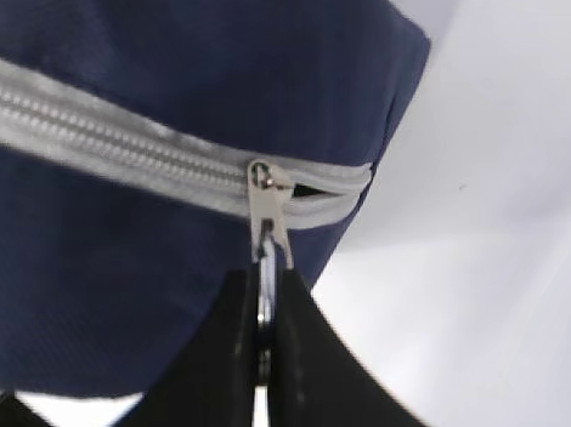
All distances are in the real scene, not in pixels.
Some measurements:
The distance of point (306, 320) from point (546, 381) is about 248 mm.
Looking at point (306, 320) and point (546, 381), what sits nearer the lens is point (306, 320).
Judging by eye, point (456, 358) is 310 mm from the camera.
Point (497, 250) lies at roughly 305 mm from the camera.
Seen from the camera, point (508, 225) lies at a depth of 304 mm.
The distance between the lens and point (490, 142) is 304 mm.
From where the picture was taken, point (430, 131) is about 310 mm away.
